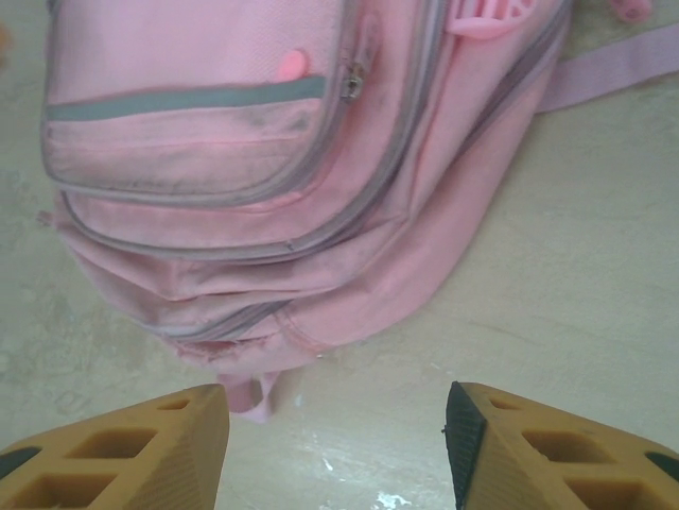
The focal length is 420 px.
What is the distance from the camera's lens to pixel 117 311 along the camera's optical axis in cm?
36.2

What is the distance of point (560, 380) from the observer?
0.710 ft

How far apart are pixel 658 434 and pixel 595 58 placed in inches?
7.55

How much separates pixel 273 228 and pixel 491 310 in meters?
0.129

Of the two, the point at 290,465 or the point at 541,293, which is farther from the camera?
the point at 290,465

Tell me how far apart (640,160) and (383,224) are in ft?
0.449

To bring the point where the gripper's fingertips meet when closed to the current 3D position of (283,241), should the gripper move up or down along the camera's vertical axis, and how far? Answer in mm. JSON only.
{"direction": "up", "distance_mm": 39}

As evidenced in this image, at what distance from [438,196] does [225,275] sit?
11.8 cm

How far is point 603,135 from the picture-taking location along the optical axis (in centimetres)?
21.7

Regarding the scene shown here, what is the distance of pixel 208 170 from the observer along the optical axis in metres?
0.213

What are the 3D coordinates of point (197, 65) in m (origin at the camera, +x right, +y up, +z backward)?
(-0.075, 0.100, -0.223)

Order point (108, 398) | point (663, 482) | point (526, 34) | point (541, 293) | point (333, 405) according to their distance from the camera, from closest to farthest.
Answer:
point (663, 482)
point (526, 34)
point (541, 293)
point (333, 405)
point (108, 398)

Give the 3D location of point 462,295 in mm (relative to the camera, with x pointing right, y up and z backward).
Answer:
(72, -25, -241)

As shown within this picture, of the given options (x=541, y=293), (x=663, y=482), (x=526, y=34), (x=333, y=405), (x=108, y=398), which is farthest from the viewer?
(x=108, y=398)

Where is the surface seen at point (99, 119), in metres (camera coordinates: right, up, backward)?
(-0.143, 0.080, -0.249)

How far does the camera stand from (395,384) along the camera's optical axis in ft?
0.830

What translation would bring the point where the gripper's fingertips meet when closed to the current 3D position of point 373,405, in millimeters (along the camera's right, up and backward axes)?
(22, -60, -164)

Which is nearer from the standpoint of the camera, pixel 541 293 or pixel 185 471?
pixel 185 471

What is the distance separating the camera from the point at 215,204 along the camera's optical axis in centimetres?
21.2

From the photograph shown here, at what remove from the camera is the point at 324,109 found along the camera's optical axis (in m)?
0.188

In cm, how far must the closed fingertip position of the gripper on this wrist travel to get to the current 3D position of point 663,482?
5.8

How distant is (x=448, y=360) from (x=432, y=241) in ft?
0.250

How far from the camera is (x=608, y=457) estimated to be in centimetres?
6.2

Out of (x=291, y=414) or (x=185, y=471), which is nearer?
(x=185, y=471)

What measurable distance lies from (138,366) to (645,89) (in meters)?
0.392

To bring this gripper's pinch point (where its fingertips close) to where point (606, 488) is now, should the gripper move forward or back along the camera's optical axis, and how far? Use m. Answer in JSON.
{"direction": "back", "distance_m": 0.034}

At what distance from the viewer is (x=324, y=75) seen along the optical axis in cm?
18.9
